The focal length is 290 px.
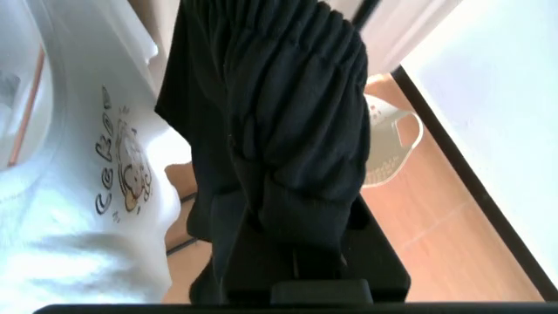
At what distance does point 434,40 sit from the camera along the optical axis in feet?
4.18

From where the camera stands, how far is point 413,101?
4.885 ft

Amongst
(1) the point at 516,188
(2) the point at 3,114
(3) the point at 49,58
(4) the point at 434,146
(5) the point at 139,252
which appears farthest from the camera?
(4) the point at 434,146

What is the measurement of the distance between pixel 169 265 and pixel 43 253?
0.92 metres

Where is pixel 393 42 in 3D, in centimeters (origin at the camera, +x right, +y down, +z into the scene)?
(47.8, -47.4, 118.7)

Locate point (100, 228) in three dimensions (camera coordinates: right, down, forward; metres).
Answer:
(-0.230, 0.094, 0.361)

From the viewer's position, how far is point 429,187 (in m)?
1.36

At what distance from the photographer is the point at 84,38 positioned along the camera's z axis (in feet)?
1.04

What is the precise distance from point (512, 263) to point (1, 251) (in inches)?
67.77

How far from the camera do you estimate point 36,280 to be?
22.8 centimetres

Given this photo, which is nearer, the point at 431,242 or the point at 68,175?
the point at 68,175

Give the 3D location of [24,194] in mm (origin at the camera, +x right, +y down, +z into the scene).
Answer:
(-201, 31, 221)

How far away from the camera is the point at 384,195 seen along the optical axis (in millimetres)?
1312

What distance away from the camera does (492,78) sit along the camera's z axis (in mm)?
1122

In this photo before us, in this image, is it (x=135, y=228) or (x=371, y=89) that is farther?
(x=371, y=89)

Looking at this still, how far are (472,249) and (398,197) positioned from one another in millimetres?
399

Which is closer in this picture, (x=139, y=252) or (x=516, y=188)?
(x=139, y=252)

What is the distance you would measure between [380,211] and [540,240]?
643mm

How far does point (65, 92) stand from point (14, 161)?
94mm

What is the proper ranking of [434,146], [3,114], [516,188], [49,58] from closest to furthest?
[3,114] → [49,58] → [516,188] → [434,146]

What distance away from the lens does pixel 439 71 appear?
1.30m

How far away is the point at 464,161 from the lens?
53.26 inches

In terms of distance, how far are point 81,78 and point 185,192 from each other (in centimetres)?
85.9
